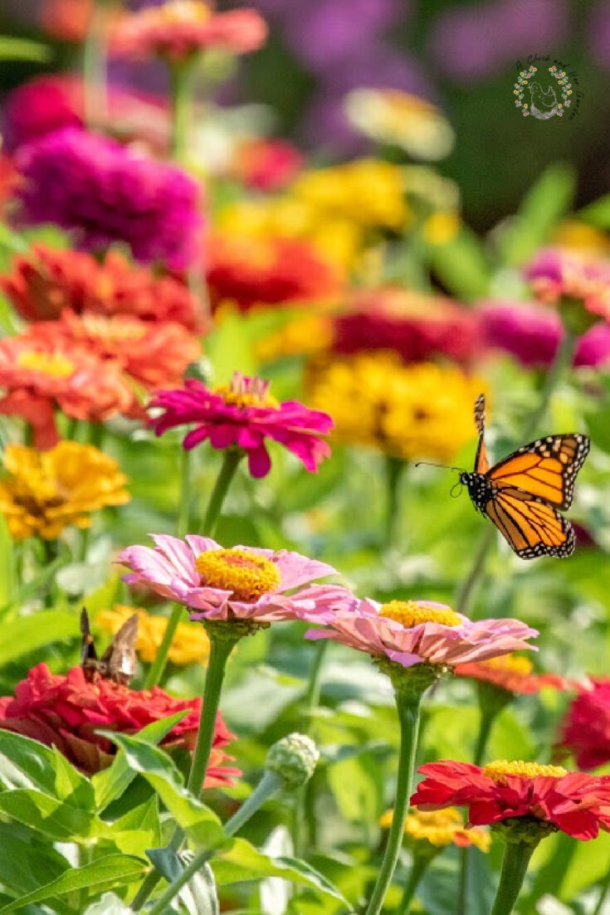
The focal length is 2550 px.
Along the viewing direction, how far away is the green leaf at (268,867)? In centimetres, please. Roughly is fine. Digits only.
78
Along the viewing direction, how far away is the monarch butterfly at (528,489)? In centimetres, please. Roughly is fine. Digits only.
105
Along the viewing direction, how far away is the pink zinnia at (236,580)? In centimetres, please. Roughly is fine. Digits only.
81
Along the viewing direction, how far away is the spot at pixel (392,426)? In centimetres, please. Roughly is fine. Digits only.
134
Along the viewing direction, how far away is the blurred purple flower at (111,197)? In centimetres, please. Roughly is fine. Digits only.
120
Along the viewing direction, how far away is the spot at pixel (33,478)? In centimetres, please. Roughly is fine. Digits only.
103
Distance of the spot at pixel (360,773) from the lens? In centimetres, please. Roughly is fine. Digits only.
108
